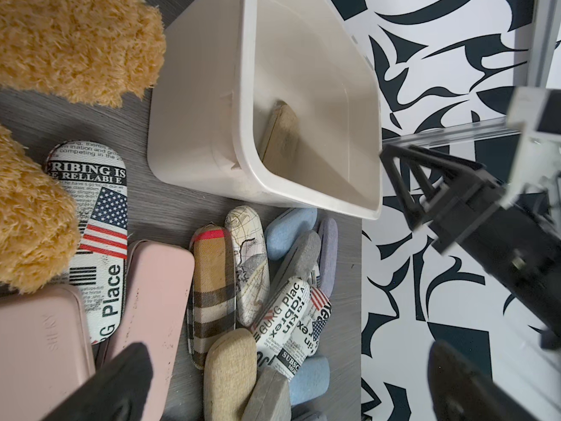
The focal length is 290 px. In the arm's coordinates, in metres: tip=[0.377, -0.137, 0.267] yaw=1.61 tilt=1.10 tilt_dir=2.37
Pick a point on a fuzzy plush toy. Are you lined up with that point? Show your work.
Fuzzy plush toy: at (24, 24)
Spot straight below the gripper: (59, 306)
Offset right in the picture ≈ -0.055 m
Offset up in the picture ≈ 0.145 m
Picture right, in the arm's axes = (cos(yaw), sin(yaw)) = (cos(1.61), sin(1.61)) = (-0.039, 0.999)
Picture up, in the arm's axes = (-sin(yaw), cos(yaw)) = (-0.999, -0.039)
Move = offset right × picture right + offset up × picture up = -0.055 × (-0.039, 0.999) + 0.145 × (-0.999, -0.039) = (-0.143, -0.061) m
Target = tip + move = (0.377, -0.137) + (-0.143, -0.061) = (0.234, -0.198) m
Distance to move = √((-0.143)² + (-0.061)²) = 0.155 m
Lined up (within 0.02 m)? 0.155 ≥ 0.02, so no
